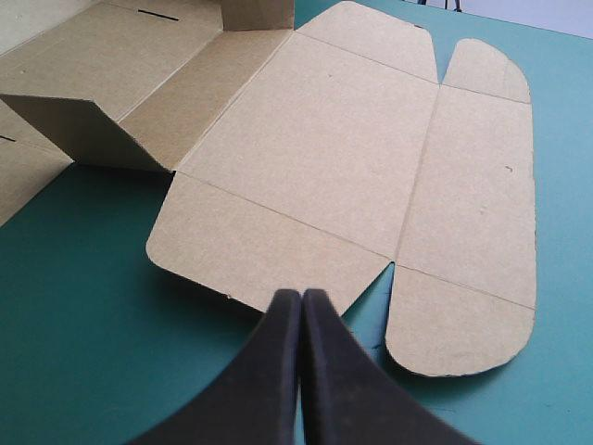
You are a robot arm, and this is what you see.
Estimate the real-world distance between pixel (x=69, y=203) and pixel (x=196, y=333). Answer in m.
0.16

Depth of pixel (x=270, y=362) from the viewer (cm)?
8

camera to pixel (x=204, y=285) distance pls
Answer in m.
0.30

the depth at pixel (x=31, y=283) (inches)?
12

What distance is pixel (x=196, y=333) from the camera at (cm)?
29

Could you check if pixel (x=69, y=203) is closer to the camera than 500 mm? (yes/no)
yes

